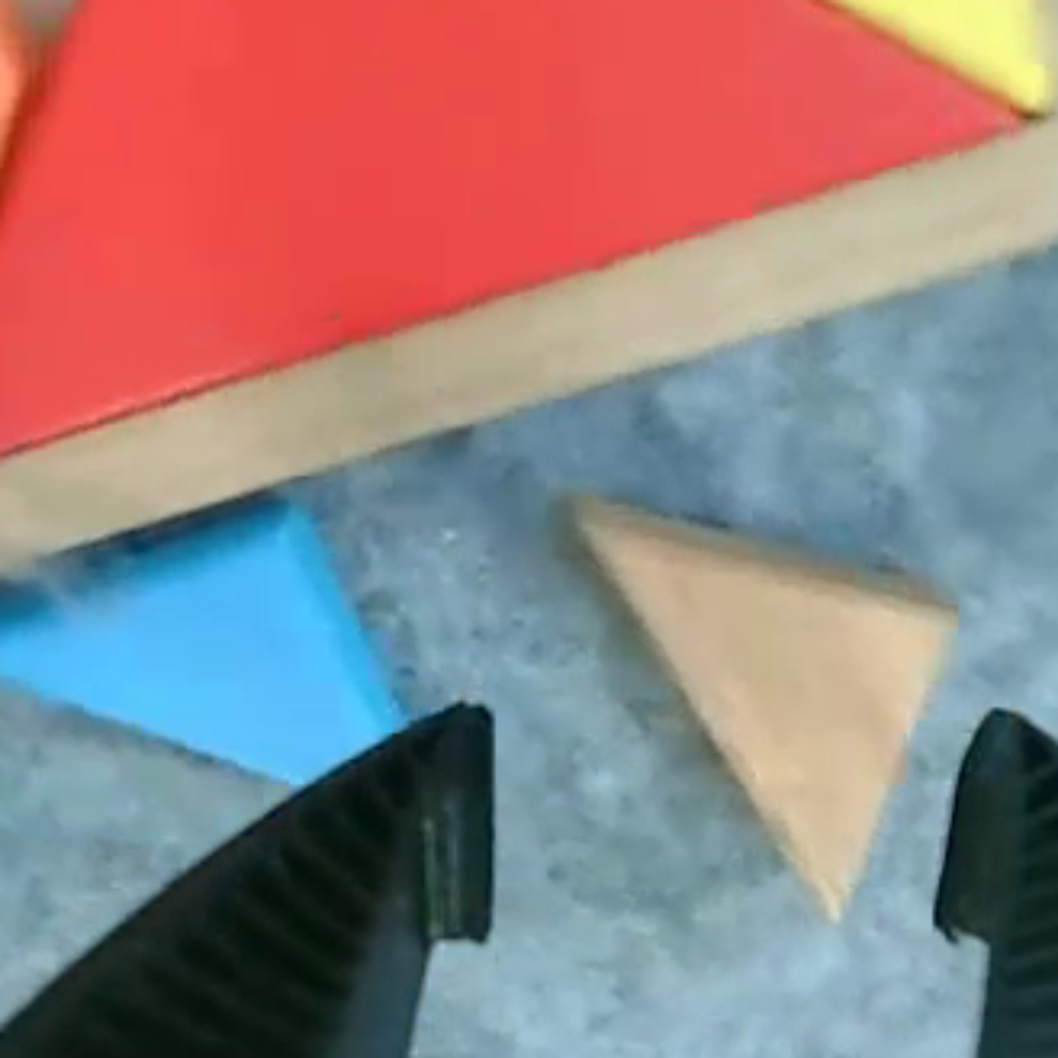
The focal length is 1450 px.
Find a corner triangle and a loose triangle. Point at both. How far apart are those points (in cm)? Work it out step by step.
Corner triangle: at (194, 638), depth: about 12.4 cm
Loose triangle: at (786, 673), depth: about 12.8 cm
Offset across the image: about 5.1 cm
Depth offset = 12.8 - 12.4 = 0.4 cm
Straight-line distance = sqrt(offset across the image^2 + depth offset^2) = sqrt(5.1^2 + 0.4^2) = 5.1 cm
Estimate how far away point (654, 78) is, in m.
0.11
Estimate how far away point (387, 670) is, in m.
0.14
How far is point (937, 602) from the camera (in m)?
0.13
